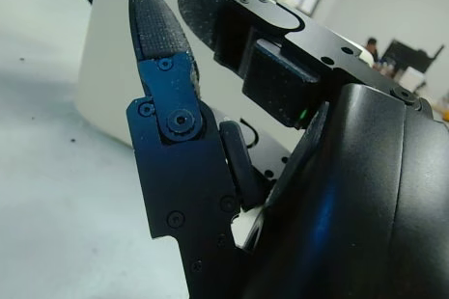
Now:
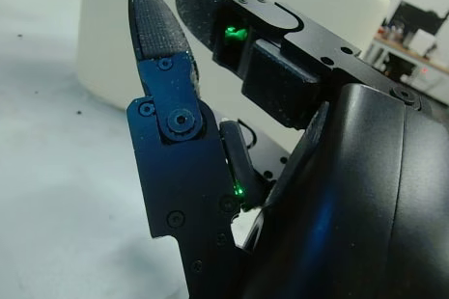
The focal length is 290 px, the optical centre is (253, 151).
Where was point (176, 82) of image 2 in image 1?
on the gripper
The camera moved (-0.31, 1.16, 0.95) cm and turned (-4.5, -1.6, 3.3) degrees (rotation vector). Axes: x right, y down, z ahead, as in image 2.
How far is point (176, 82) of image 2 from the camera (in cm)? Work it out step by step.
Same point in image 1: it moves with the camera, so can't triangulate
Depth ≈ 8.1 cm
